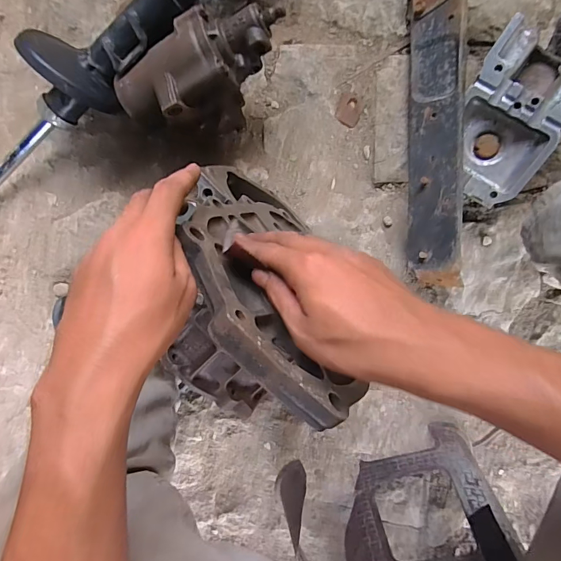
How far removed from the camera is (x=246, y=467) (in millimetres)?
709

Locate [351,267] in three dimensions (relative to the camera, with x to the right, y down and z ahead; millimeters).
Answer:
(42, -8, 234)

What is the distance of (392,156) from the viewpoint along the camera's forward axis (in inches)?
23.69

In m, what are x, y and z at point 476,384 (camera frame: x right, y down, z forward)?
(0.095, 0.050, 0.194)

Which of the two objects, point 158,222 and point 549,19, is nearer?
point 158,222

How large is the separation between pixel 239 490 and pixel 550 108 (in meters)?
0.754

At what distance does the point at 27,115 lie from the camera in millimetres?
683

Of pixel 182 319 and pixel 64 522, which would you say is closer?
pixel 64 522

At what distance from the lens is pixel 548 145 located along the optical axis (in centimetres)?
52.1

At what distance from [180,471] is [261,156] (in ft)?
1.820

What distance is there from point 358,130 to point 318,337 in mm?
484

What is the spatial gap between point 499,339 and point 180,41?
0.491 metres

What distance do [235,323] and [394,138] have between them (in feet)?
1.569

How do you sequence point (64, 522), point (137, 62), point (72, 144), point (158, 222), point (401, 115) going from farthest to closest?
1. point (72, 144)
2. point (401, 115)
3. point (137, 62)
4. point (158, 222)
5. point (64, 522)

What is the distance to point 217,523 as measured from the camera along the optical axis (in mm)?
719

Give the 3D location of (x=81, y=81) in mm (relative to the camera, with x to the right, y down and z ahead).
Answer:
(-265, -266, 537)

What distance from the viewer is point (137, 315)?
20.9 centimetres

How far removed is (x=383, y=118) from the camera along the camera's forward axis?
1.965 ft

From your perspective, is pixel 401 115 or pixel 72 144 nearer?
pixel 401 115

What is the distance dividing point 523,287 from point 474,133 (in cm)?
24.3

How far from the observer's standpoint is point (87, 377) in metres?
0.194

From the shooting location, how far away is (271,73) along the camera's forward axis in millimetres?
608

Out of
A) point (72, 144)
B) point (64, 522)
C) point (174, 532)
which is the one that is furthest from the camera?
point (72, 144)
